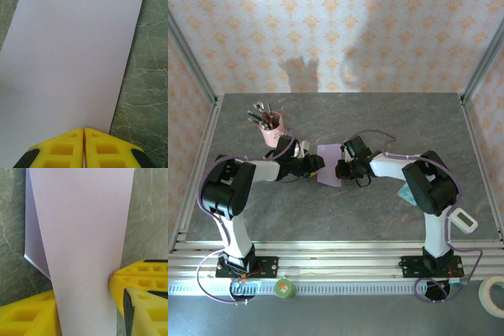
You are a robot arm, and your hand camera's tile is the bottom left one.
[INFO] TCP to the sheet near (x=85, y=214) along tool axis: 4 centimetres
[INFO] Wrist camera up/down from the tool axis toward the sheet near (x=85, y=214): up
